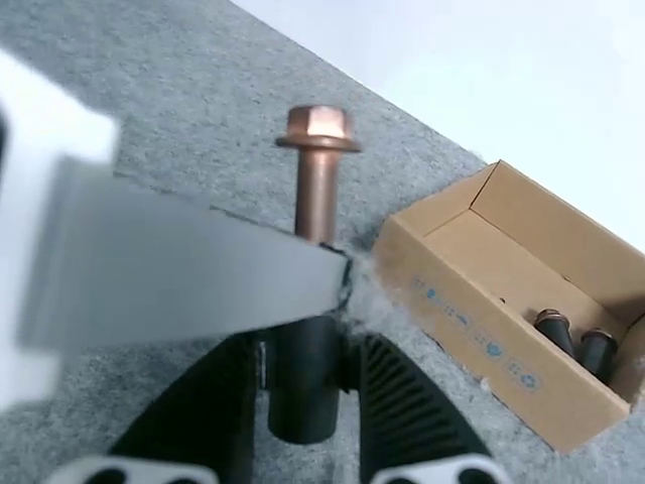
**Question:** From the camera, how far is the black sleeve at column 301, row 393? (in inches) Leave out the unit.
**Answer:** 4.5

**Question:** closer to camera: point column 622, row 97 or point column 350, row 346?
**Answer:** point column 350, row 346

**Question:** Depth reading at point column 392, row 299? (in inches) Leave out the unit.
**Answer:** 10.9

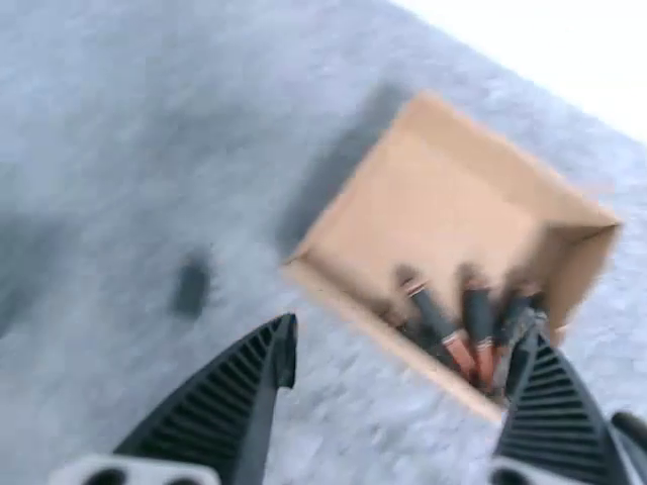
**Question:** From the camera, how far is the box at column 445, row 202? (in inches) Leave out the unit.
**Answer:** 12.8

**Question:** closer to camera: the sleeve at column 190, row 286 or point column 537, row 463?
**Answer:** point column 537, row 463

**Question:** Depth reading at point column 163, row 206? (in inches) Leave out the unit.
**Answer:** 12.2

